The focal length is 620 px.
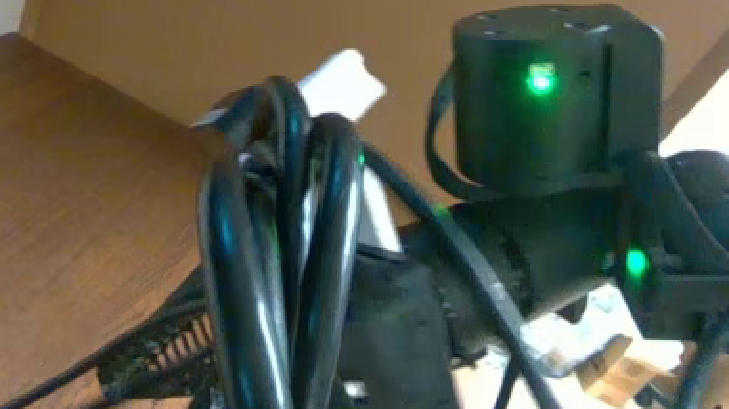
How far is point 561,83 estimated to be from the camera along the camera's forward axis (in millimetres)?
231

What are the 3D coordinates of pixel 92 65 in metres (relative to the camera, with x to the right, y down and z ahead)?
(-0.411, -0.210, 0.890)

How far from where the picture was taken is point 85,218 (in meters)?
0.65

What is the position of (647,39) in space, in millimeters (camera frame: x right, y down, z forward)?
(99, -59, 229)

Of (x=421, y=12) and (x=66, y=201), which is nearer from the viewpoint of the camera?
(x=66, y=201)

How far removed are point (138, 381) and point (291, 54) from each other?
0.66 m

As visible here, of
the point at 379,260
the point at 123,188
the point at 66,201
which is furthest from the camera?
the point at 123,188

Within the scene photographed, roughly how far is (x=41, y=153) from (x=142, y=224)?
0.15m

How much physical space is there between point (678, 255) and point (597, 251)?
3.0cm

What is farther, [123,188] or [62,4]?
[62,4]

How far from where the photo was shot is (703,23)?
2.562 ft

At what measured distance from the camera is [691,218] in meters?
0.24

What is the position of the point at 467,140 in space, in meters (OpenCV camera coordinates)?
(0.040, -0.026, 0.252)

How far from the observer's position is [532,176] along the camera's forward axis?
248 millimetres

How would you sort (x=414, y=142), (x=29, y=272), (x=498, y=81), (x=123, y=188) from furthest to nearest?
(x=414, y=142), (x=123, y=188), (x=29, y=272), (x=498, y=81)

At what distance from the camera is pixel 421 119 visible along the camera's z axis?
867 millimetres

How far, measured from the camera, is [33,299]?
0.54 meters

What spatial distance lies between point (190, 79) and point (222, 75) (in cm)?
5.1

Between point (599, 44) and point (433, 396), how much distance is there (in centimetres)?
13.6

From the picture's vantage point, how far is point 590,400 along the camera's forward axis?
101.94 inches

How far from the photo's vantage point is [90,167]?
718 mm

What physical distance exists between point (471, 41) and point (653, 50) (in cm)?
6.3

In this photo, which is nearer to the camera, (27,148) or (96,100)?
(27,148)
